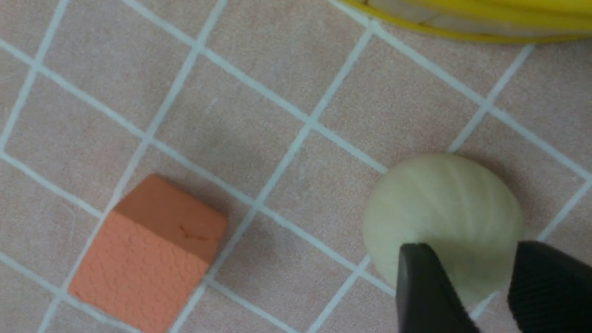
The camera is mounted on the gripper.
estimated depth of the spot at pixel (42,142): 15.7 centimetres
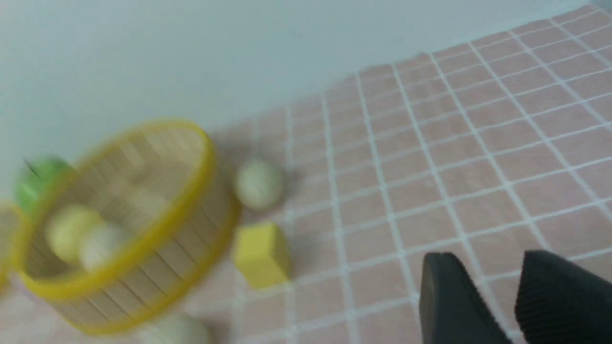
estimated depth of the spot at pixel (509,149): 37.2 centimetres
